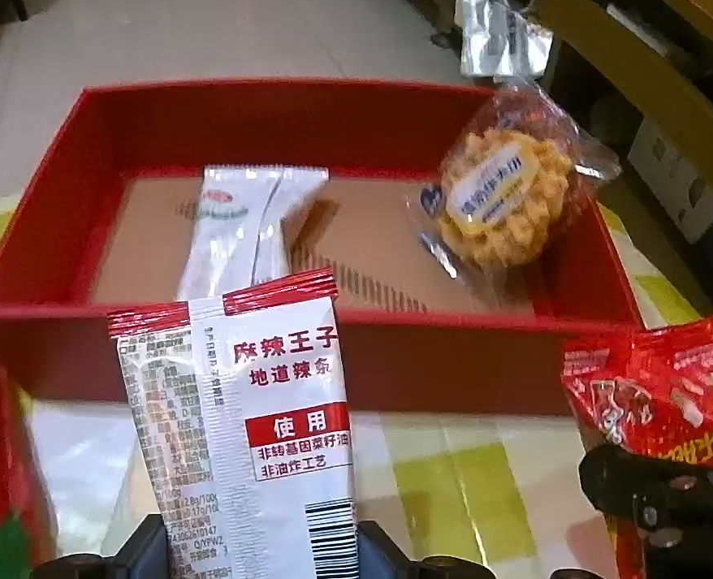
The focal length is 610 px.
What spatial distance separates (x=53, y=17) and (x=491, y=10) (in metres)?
0.97

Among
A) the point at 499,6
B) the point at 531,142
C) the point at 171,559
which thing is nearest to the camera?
the point at 171,559

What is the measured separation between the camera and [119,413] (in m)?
0.27

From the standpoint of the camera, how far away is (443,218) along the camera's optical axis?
327 millimetres

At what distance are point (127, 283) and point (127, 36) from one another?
3.198ft

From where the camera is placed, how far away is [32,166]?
2.639 feet

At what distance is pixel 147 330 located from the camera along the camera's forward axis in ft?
0.47

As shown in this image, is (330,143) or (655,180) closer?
(330,143)

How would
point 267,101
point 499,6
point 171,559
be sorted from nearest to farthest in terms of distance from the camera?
1. point 171,559
2. point 267,101
3. point 499,6

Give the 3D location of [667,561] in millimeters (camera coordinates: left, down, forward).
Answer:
(-61, 47, 95)

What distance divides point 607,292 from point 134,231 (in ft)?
0.86

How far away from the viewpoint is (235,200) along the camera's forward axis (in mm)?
328

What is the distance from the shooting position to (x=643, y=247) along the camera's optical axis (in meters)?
0.58

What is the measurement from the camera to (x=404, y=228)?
358 millimetres

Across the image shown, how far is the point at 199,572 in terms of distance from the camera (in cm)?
12.7

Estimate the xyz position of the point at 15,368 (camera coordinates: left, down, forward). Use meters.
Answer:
(0.155, 0.032, 0.244)

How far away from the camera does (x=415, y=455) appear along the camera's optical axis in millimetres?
264

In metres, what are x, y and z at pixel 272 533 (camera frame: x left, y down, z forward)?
(0.019, 0.056, 0.131)

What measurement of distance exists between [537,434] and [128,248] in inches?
9.64

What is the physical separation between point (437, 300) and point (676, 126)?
33.0cm

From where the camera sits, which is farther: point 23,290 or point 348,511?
point 23,290

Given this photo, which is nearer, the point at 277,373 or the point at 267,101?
the point at 277,373

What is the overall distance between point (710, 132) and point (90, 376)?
49.2cm
